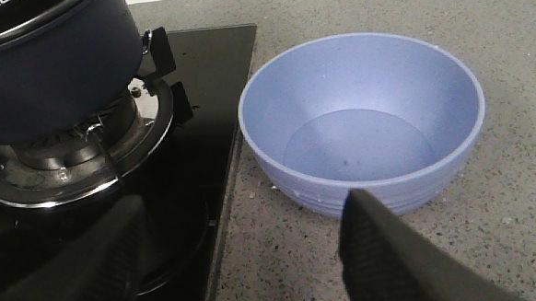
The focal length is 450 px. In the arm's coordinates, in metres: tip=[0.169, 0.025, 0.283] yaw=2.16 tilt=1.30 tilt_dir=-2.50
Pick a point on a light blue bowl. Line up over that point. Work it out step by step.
Light blue bowl: at (375, 111)
Spot straight below the gripper: below the picture
Gap right in the picture ≈ 0.079 m
Gap up in the picture ≈ 0.213 m
Picture right, in the arm's axes = (cos(yaw), sin(yaw)) = (cos(2.16), sin(2.16)) = (-0.556, 0.831)
Picture up, in the arm's axes = (-sin(yaw), cos(yaw)) = (-0.831, -0.556)
Move = gap right * picture right + gap up * picture up = 0.079 * (-0.556, 0.831) + 0.213 * (-0.831, -0.556) = (-0.221, -0.053) m
New position = tip + move = (0.169, 0.025) + (-0.221, -0.053) = (-0.052, -0.028) m
Distance to move = sqrt((-0.221)^2 + (-0.053)^2) = 0.227 m
Lined up before moving (within 0.02 m)? 0.227 >= 0.02, so no
